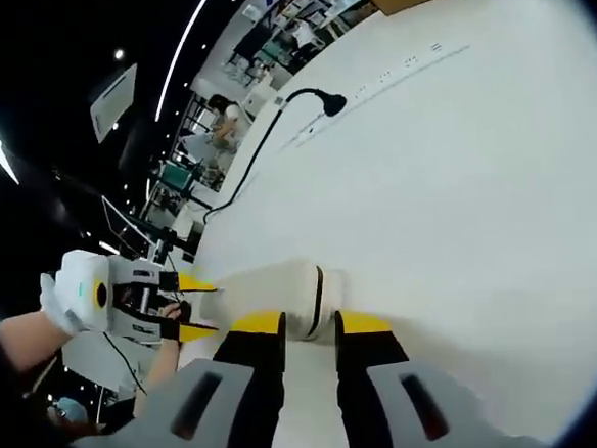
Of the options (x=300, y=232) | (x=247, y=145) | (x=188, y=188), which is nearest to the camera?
(x=300, y=232)

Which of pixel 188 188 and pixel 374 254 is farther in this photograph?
pixel 188 188

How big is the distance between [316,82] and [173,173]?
1.65 metres

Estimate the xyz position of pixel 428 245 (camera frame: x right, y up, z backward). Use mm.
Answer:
(78, -14, -112)

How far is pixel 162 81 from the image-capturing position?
10.914ft

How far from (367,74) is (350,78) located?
0.161 feet

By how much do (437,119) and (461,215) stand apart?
93 millimetres

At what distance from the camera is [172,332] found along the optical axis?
0.639ft

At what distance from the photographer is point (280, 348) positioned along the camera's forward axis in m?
0.08

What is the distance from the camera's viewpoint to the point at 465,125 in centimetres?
11.3

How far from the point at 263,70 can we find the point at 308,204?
14.405 ft

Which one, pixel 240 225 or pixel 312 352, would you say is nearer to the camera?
pixel 312 352

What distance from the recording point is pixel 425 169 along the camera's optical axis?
0.438 feet

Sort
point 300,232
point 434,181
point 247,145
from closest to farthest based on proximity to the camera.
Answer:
1. point 434,181
2. point 300,232
3. point 247,145

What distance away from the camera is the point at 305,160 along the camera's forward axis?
0.29 meters

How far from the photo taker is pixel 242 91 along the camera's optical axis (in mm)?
5021

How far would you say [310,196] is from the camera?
0.24 meters

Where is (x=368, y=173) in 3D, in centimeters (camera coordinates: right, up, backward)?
(6.2, 4.5, -18.1)

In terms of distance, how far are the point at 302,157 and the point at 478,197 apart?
24.7cm

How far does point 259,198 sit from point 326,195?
0.17 m

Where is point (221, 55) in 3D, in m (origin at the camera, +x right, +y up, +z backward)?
(-2.136, 4.468, -4.213)

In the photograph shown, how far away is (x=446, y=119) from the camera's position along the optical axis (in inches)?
5.10

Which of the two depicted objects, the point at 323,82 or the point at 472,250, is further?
the point at 323,82
